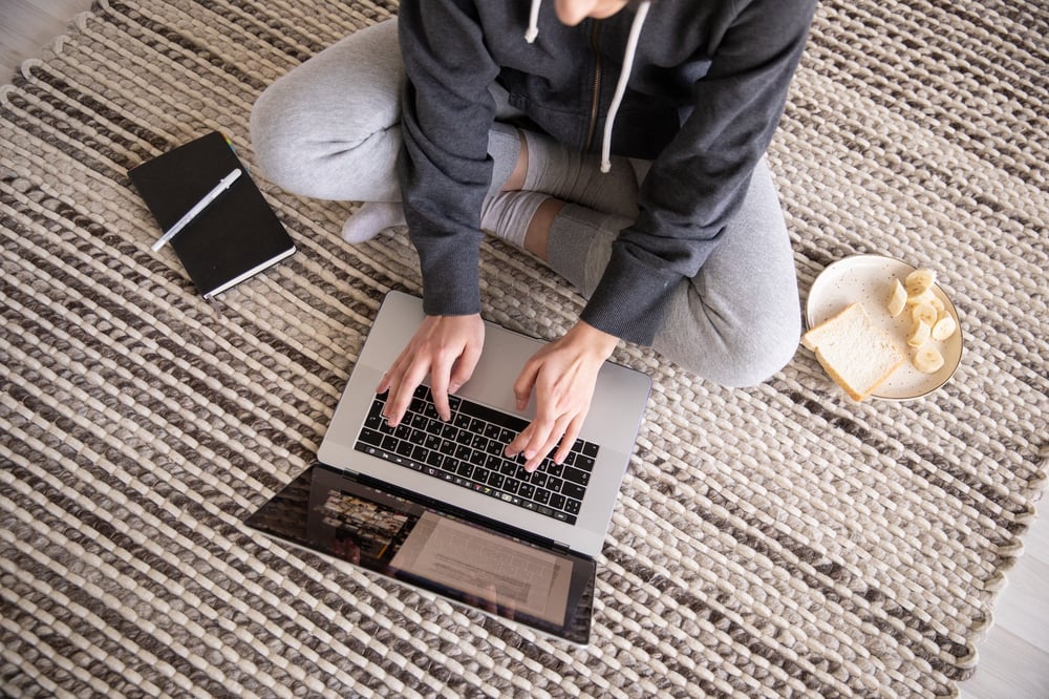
Let me know the depth of the speckled plate at <874, 301>.
1) 179.1 cm
2) 83.1 cm
3) 122.0 cm
3
distance camera the slice of bread at <854, 351>
1) 63.6 cm
2) 119.1 cm
2
Report the depth value at the laptop at <466, 486>.
1) 107.7 cm
2) 297.8 cm
3) 179.1 cm
1
How much is the distance from the slice of bread at <854, 351> to the black notebook at <220, 224>?
1) 51.4 cm
2) 84.7 cm
2
How far back is the black notebook at <220, 224> relative to the spot at <473, 45>, as seen by the camera?
1) 17.9 cm
2) 25.6 cm
3) 36.6 cm
4) 12.5 cm
2
If I'm looking through this camera, how far away is the sock at <579, 176>?
1) 55.6 cm
2) 117.1 cm
3) 26.4 cm
4) 246.6 cm
2
What is the Euclidean distance between the speckled plate at <874, 301> and the spot at <86, 153>?
1) 61.9 cm
2) 35.2 cm
3) 108.7 cm
3
camera to the laptop keyboard at <477, 453> distance pls
1) 211.6 cm
2) 411.4 cm
3) 108.8 cm
3
